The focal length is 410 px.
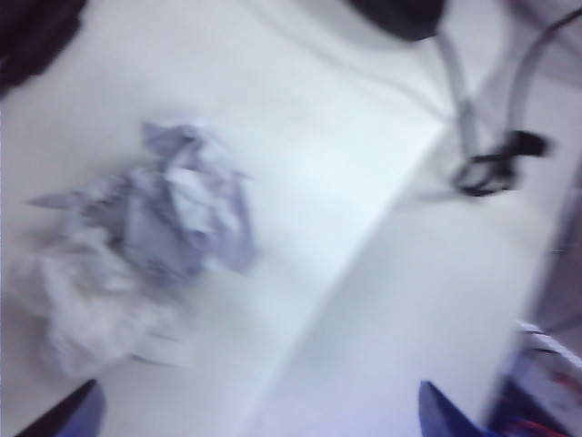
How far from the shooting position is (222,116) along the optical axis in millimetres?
215

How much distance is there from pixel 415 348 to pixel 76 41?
0.256 meters

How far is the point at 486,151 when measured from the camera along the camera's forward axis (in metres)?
0.302

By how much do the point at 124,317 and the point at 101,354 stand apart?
18 mm

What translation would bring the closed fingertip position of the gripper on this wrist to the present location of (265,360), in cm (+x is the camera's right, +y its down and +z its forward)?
(-0.7, 2.9, 10.1)

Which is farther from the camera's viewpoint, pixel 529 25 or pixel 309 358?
pixel 529 25

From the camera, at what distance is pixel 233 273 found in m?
0.200

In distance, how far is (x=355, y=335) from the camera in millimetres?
254

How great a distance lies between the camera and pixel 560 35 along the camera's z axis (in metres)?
0.343

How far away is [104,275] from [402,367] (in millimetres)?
180

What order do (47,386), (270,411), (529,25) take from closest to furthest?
(47,386)
(270,411)
(529,25)

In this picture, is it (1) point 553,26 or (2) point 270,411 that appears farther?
(1) point 553,26

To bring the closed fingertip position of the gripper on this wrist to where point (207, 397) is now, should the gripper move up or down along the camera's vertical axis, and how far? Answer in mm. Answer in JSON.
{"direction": "down", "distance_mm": 42}

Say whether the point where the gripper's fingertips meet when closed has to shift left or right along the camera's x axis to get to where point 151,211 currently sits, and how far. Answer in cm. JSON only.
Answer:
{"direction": "left", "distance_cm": 5.2}

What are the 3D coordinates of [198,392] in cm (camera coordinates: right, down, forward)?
(-4.5, 7.8, 18.7)

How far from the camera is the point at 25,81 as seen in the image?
19.4 cm

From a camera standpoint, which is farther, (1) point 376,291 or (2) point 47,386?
(1) point 376,291

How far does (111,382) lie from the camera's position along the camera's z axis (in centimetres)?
18.0

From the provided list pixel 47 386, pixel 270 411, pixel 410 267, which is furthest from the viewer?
pixel 410 267

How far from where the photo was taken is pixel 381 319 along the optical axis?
0.261m

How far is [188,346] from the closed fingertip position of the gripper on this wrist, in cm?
10.5

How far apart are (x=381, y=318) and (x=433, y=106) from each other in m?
0.133

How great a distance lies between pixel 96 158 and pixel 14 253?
54 mm

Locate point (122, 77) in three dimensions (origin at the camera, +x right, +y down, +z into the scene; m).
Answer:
(-0.088, -0.071, 0.207)

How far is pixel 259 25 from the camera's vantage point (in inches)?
9.08

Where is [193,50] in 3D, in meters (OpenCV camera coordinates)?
(-0.056, -0.089, 0.219)

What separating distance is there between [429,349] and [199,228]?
0.570 feet
